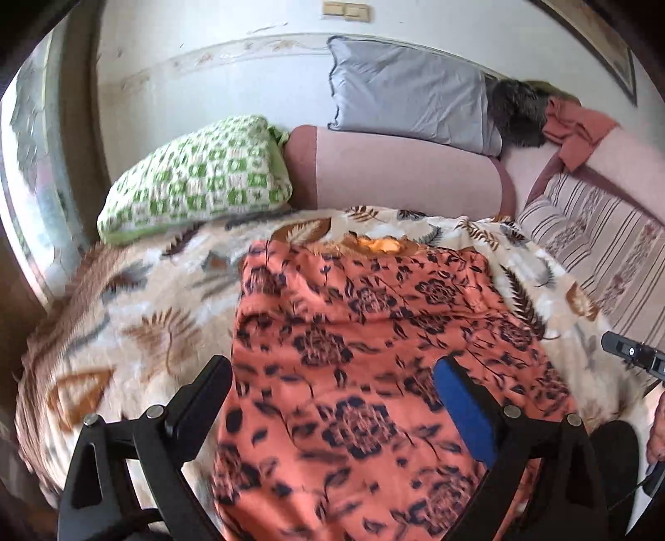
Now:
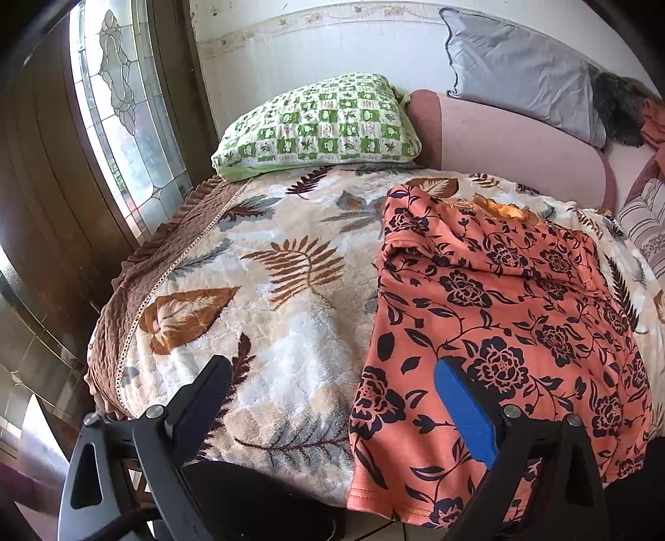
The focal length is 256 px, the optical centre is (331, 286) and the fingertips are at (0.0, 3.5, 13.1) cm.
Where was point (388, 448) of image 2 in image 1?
[251, 513]
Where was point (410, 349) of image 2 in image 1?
[258, 421]
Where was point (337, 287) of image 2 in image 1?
[191, 364]
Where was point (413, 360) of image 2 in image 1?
[262, 432]
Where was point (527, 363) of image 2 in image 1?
[393, 416]
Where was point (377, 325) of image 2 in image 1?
[226, 400]
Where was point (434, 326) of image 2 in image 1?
[282, 395]
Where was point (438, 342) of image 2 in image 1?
[287, 411]
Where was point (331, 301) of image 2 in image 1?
[183, 381]
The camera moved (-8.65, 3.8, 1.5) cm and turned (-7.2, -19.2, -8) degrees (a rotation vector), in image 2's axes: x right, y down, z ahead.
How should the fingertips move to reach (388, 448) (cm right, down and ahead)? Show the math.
Match in image 1: (251, 513)
Lens distortion: too large to triangulate
Estimated depth ≈ 17.7 cm
Right of the camera ≈ 4.7 cm
Down from the camera ≈ 13.4 cm
From the fingertips = (right, down, depth) - fingertips = (4.7, 13.4, 17.7) - (0.0, 3.5, 13.1) = (4.7, 9.9, 4.6) cm
Between the fingers? no
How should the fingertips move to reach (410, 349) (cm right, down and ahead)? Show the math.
Match in image 1: (258, 421)
Lens distortion: too large to triangulate
Estimated depth ≈ 23.6 cm
Right of the camera ≈ 7.7 cm
Down from the camera ≈ 6.2 cm
From the fingertips = (right, down, depth) - fingertips = (7.7, 6.2, 23.6) - (0.0, 3.5, 13.1) = (7.7, 2.7, 10.5) cm
Between the fingers? no
